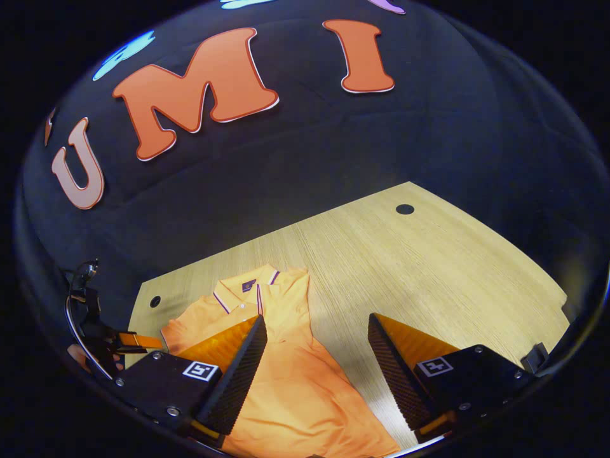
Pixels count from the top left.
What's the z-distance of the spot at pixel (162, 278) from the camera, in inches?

21.8 inches

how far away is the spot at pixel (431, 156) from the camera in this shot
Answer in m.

0.581 metres

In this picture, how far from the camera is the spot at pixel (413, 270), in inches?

14.1 inches

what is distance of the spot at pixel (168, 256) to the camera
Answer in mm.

566 millimetres

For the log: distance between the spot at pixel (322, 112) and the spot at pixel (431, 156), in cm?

43.7 centimetres

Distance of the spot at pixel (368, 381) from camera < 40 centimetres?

Yep

